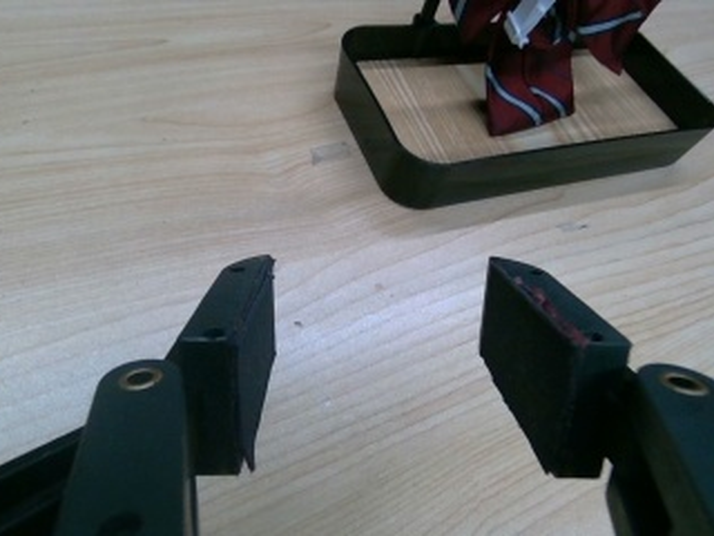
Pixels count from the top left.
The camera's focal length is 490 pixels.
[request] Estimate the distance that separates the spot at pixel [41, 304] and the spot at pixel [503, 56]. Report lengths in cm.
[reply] About 23.4 cm.
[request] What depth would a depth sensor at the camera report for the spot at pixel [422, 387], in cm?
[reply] 18.2 cm from the camera.
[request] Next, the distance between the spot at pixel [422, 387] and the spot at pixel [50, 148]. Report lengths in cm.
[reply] It comes to 18.4 cm.
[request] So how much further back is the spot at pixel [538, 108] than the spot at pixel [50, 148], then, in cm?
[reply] Roughly 5.5 cm.
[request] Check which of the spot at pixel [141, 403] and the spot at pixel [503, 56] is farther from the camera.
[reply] the spot at pixel [503, 56]
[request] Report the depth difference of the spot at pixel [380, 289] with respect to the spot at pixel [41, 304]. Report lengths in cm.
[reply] Around 3.5 cm deeper.
